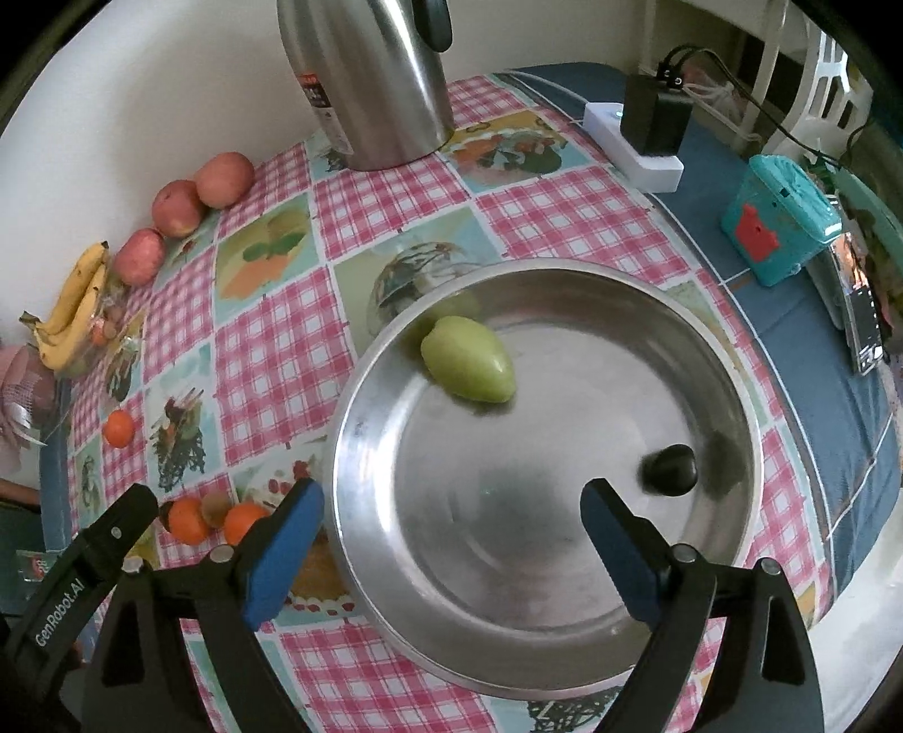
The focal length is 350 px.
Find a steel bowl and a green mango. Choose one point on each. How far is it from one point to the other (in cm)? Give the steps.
Steel bowl: at (728, 395), depth: about 14.0 cm
Green mango: at (469, 367), depth: about 16.6 cm
Offset in the image plane: about 13.9 cm
Depth offset = 16.6 - 14.0 = 2.6 cm
Straight-line distance = sqrt(offset in the image plane^2 + depth offset^2) = sqrt(13.9^2 + 2.6^2) = 14.1 cm
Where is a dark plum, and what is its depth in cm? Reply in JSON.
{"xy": [669, 469], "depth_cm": 14.6}
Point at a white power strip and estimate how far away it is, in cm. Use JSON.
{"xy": [652, 173], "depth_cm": 19.6}
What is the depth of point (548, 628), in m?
0.147
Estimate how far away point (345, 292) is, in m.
0.228
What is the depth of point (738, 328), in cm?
17.3
